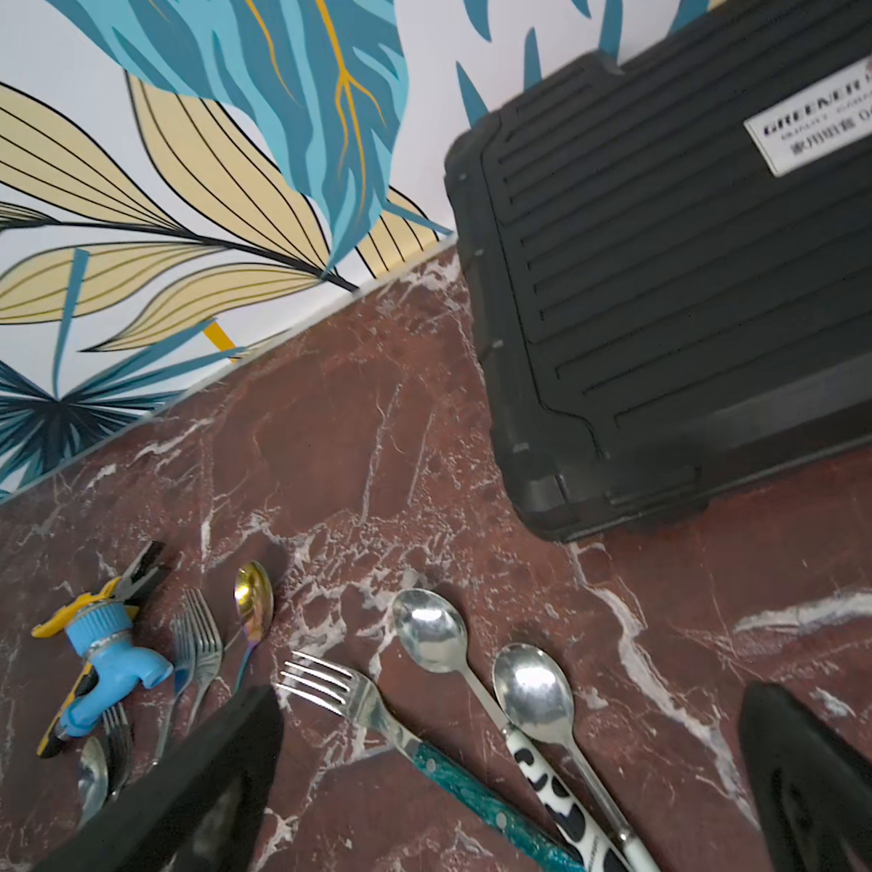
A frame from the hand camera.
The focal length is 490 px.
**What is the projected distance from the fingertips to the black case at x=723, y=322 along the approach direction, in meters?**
0.148 m.

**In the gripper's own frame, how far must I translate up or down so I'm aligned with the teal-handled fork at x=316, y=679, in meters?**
0.202 m down.

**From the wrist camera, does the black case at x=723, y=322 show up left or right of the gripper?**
Right.

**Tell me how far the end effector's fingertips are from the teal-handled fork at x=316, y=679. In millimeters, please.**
290 mm.

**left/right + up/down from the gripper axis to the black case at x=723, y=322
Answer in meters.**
0.093 m right, then 0.031 m up.

